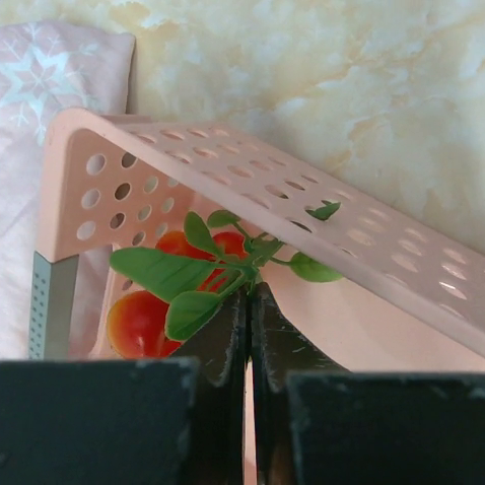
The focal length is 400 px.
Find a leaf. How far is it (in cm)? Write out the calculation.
Position in the image: (306, 269)
Opposite edges: (290, 259), (330, 281)
Span in pixels = √((330 - 290)² + (281 - 259)²) = 46 px
Physical span ≈ 2.1 cm
Distance from the camera = focal length · physical span / span in pixels = 400 · 2.1 / 46 = 18.3 cm
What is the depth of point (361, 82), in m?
0.172
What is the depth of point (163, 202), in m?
0.197
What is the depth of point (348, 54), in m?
0.172
